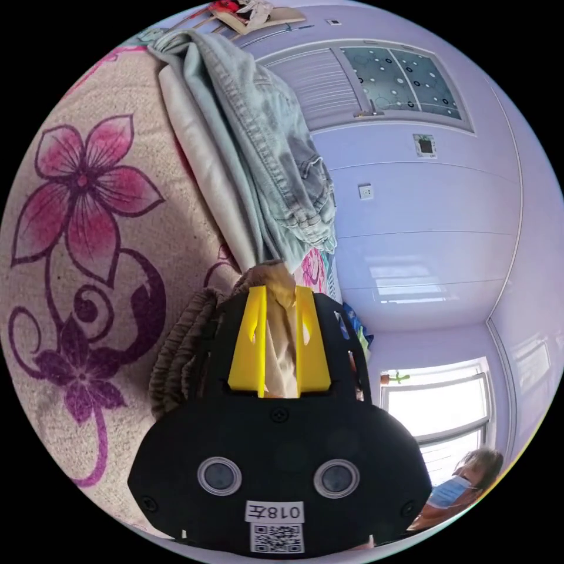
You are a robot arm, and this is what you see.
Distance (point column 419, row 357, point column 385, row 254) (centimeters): 138
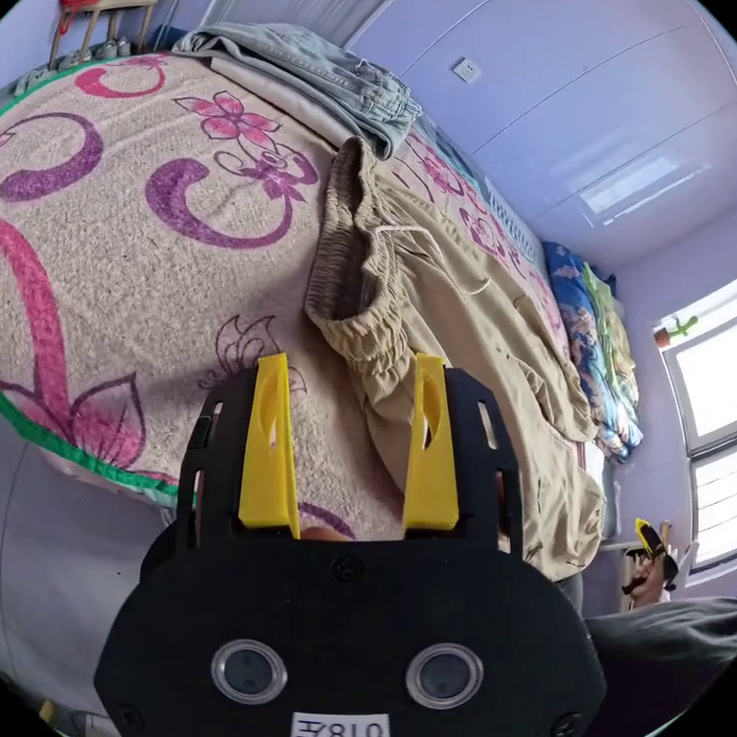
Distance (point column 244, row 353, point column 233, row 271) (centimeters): 6
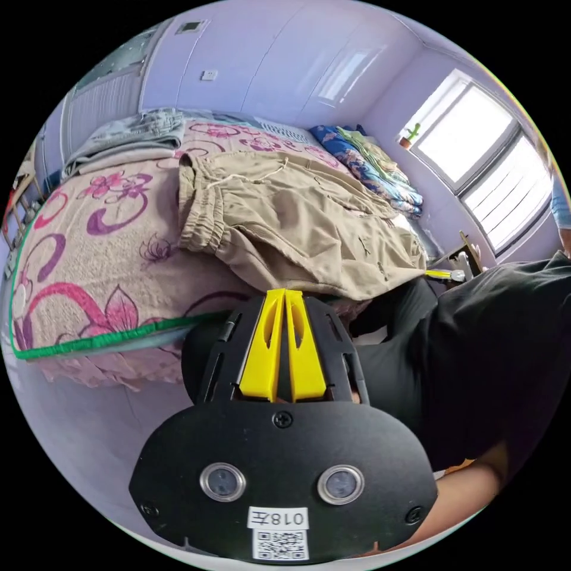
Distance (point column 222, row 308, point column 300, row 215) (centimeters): 26
